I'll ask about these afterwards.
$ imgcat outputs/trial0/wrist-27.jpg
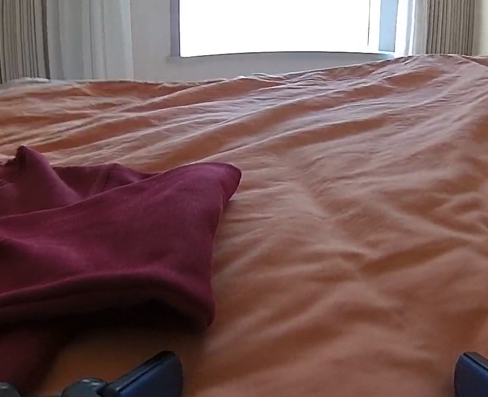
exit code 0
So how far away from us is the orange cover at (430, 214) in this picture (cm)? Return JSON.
{"value_cm": 23}

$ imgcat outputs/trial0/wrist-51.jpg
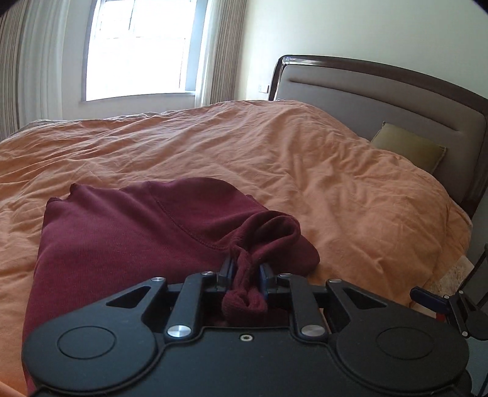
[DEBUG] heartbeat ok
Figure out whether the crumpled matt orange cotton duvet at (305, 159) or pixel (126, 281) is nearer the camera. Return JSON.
{"value": "pixel (126, 281)"}

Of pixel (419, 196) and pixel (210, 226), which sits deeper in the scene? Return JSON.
{"value": "pixel (419, 196)"}

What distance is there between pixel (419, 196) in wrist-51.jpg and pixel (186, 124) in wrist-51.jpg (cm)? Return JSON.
{"value_cm": 67}

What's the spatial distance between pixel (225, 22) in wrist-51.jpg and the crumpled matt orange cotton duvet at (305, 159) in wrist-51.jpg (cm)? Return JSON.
{"value_cm": 269}

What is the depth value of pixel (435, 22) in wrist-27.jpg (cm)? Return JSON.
{"value_cm": 230}

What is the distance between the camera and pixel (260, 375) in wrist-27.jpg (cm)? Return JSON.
{"value_cm": 14}

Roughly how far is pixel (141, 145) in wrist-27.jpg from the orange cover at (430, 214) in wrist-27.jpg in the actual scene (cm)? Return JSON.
{"value_cm": 28}

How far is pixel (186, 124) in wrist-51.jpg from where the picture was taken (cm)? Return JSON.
{"value_cm": 67}

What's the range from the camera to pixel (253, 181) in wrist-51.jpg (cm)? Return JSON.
{"value_cm": 39}

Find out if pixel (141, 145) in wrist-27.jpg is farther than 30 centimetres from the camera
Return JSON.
{"value": true}

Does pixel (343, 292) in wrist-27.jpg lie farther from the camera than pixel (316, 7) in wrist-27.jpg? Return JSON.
{"value": false}

